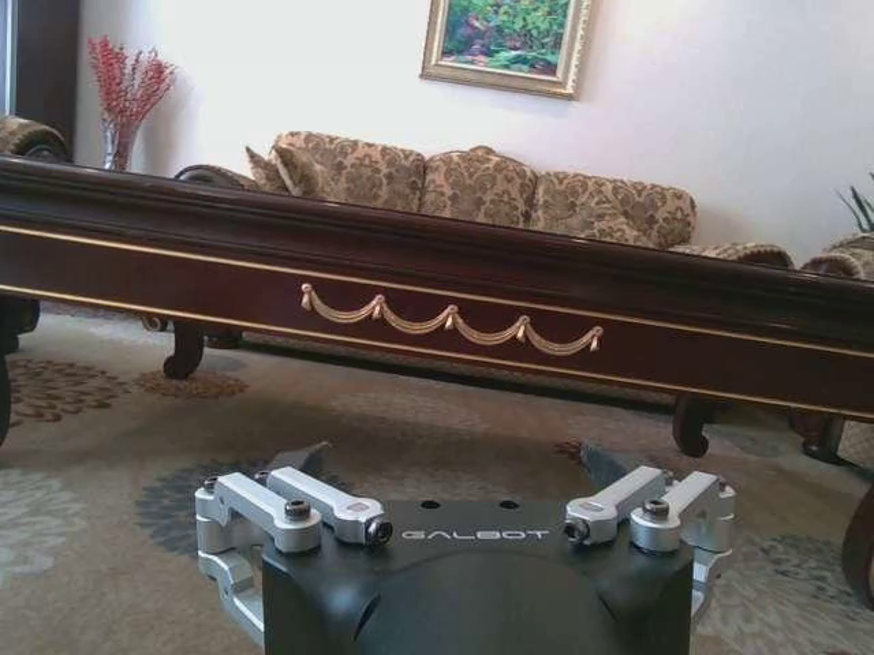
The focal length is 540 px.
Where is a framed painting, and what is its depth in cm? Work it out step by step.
Position in the image: (499, 44)
Edges: (429, 28), (583, 49)
Apparent size = √((583 − 429)² + (49 − 28)²) = 155 px
Real size ≈ 76.7 cm
Distance = focal length × real size / apparent size = 540 × 76.7 / 155 = 267.2 cm
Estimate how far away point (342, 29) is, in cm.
265.1
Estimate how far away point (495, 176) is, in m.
2.451
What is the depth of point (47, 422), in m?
1.084
